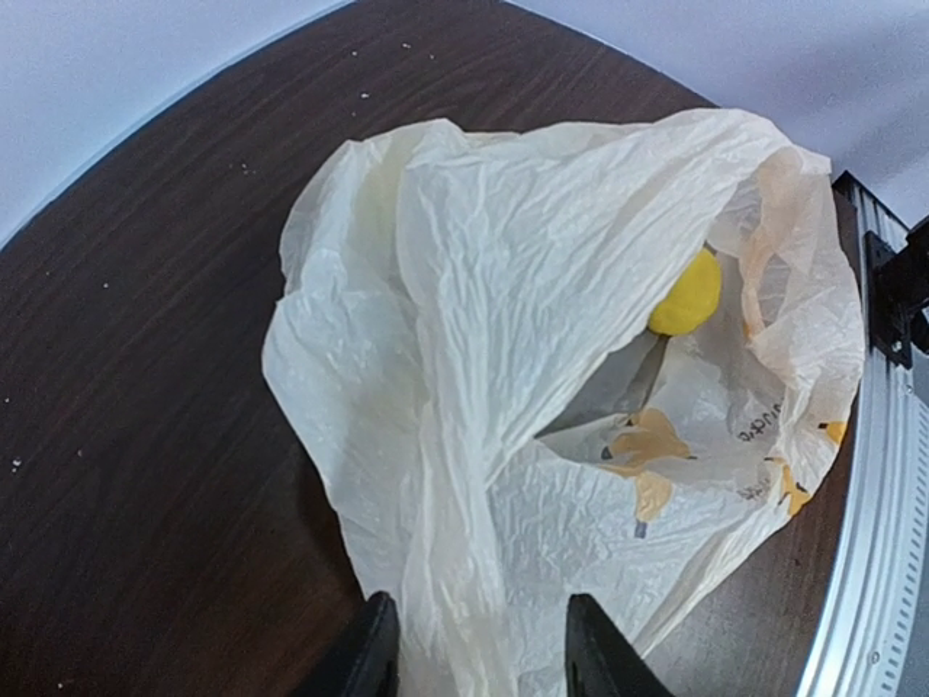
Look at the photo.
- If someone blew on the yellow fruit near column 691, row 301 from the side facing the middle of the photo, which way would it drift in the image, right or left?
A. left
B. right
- B.
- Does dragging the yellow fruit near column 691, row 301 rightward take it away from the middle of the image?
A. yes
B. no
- A.
